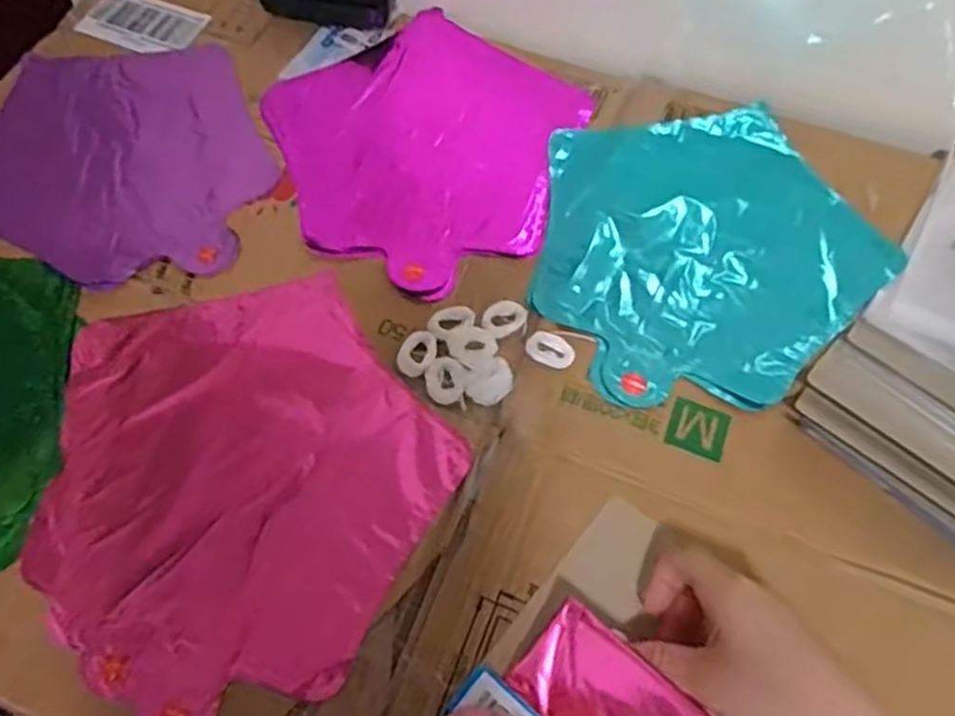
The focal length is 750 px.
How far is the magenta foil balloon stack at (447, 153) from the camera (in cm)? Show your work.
Edges: (263, 94), (544, 231)
Real size ≈ 23.2 cm
Size in the image = sqrt((544 - 263)^2 + (231 - 94)^2) = 313 px
Depth = focal length * real size / size in the image = 750 * 23.2 / 313 = 55.6 cm
